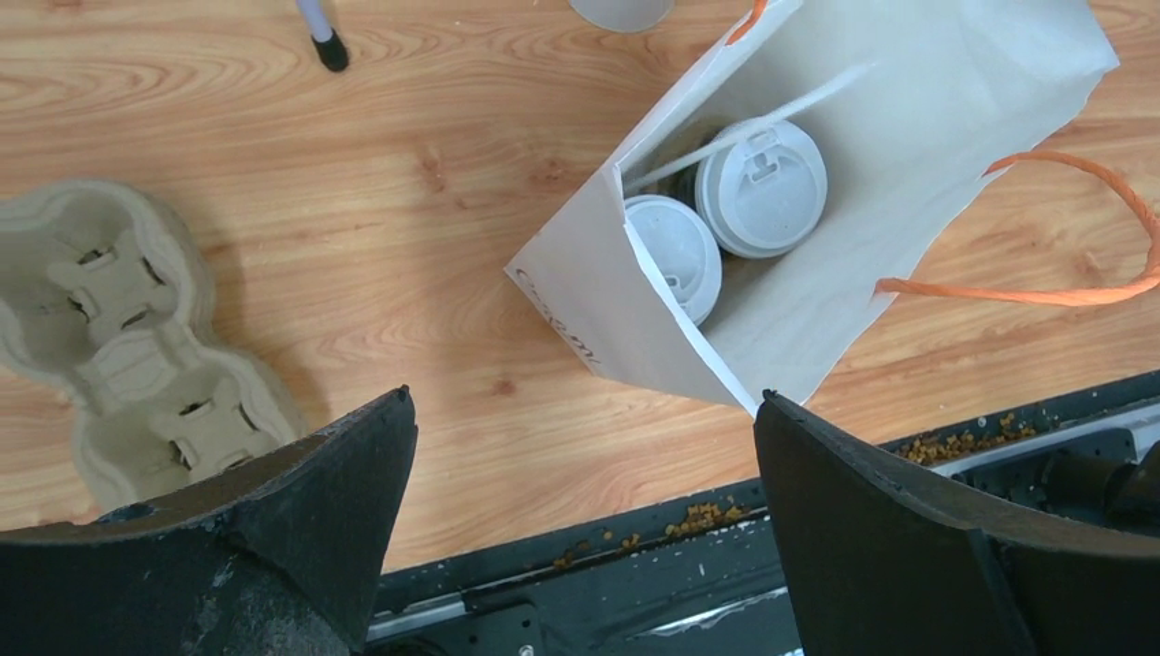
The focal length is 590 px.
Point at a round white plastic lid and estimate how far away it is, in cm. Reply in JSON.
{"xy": [675, 233], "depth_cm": 35.6}
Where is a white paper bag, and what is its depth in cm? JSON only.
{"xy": [988, 69], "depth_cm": 27.7}
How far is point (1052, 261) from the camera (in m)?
0.58
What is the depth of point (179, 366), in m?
0.34
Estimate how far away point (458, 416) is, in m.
0.44
